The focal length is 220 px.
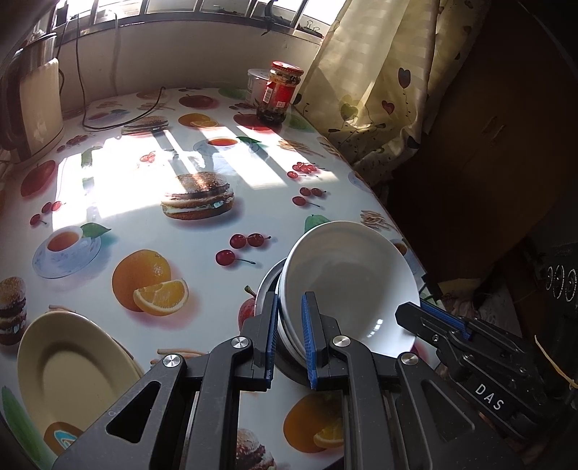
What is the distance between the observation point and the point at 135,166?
24.9 cm

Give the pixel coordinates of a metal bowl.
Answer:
[266, 289]

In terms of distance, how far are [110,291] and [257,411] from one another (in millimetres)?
176

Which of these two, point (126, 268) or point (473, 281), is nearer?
point (126, 268)

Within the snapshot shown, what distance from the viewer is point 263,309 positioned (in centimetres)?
10.6

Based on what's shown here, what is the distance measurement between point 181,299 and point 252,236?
10.8cm

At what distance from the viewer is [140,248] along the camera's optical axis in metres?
0.20

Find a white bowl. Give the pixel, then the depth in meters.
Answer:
[347, 278], 0.175 meters

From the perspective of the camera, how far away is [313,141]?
0.44 metres

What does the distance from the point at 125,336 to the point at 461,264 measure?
1136 mm

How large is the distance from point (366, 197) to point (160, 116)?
430 mm

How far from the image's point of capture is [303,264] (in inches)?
5.90

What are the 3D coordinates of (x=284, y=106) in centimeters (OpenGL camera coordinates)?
(-0.5, 28.4, -40.1)

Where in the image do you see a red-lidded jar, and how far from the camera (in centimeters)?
[278,92], 36.9 centimeters

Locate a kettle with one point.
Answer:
[34,105]

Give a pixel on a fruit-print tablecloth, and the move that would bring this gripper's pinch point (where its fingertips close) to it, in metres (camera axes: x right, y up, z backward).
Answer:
(202, 253), offset (-0.088, 0.023, -0.089)

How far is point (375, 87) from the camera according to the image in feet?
1.71

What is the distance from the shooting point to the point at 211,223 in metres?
0.24

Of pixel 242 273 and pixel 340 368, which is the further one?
pixel 242 273

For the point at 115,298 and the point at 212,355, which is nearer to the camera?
the point at 212,355

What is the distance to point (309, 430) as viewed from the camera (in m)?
0.15

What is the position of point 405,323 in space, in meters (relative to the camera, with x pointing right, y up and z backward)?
(0.086, -0.059, -0.138)
